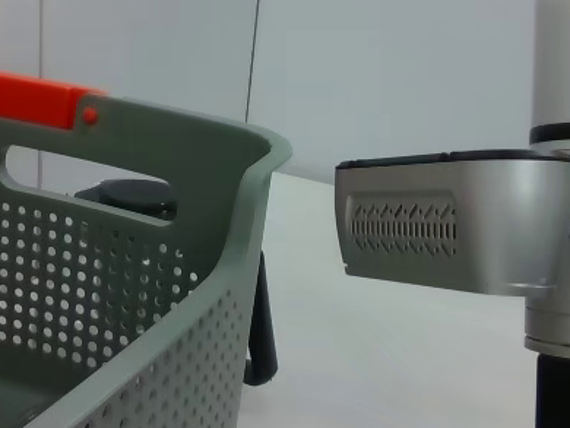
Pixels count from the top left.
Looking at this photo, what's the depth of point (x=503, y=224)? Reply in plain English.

Maybe 12.0 inches.

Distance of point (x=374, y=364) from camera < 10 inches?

Nope

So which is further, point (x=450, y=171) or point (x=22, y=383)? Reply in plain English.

Point (x=22, y=383) is further.

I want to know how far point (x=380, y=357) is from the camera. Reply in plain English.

Around 24.5 inches.

